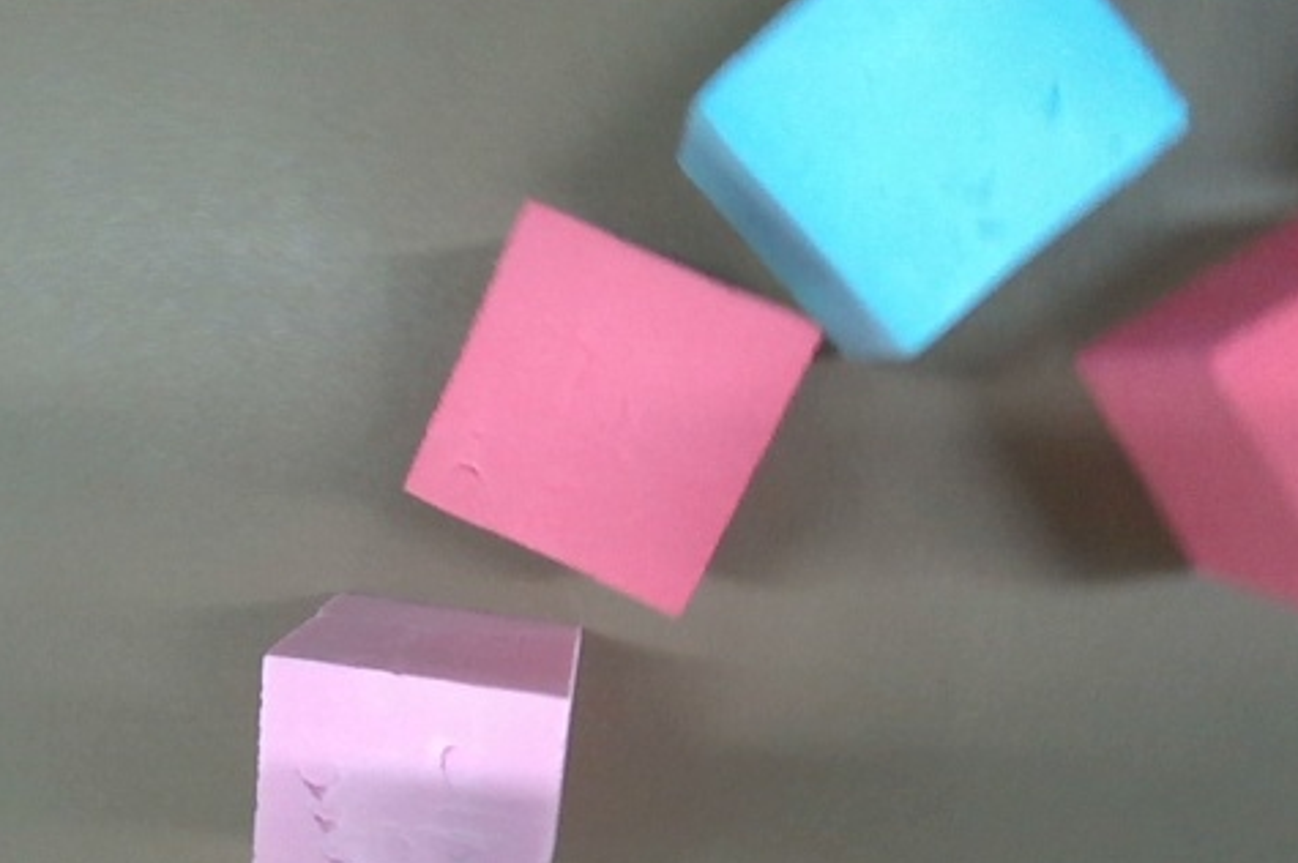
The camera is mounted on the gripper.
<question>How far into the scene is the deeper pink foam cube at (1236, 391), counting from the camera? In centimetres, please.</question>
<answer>18.7 centimetres.</answer>
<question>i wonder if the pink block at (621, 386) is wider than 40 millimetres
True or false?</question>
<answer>True.</answer>
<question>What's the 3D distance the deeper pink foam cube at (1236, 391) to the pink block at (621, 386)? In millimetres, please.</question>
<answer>109 millimetres.</answer>
